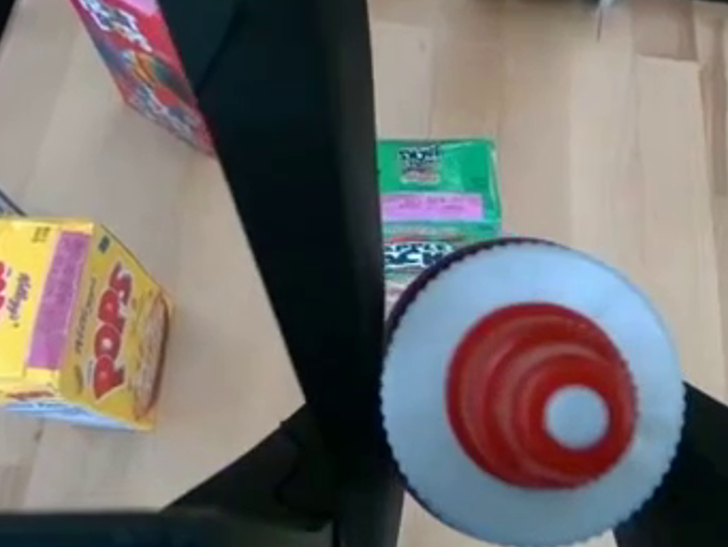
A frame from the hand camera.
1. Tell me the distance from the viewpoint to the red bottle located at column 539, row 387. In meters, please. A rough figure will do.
Approx. 0.05 m.
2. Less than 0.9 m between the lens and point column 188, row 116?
Yes.
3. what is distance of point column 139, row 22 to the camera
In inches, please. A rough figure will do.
Approx. 13 in.
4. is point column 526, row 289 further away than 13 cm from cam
No.
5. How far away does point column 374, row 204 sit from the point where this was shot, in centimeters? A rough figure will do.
Approx. 7 cm.
